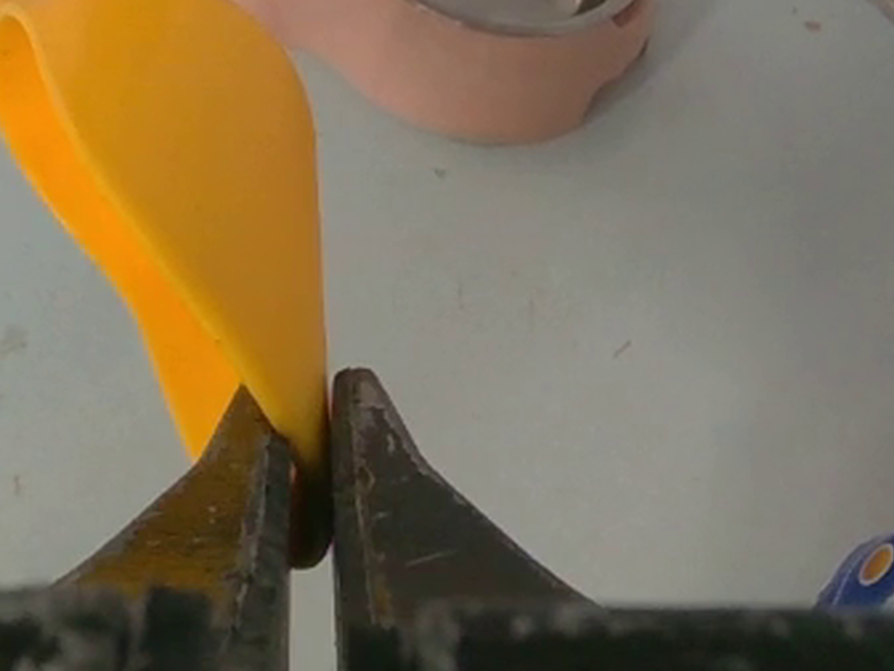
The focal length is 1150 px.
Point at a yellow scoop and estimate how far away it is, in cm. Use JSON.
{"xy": [139, 83], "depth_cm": 15.4}
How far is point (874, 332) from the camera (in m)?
0.47
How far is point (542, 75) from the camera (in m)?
0.47
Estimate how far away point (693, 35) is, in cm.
54.1
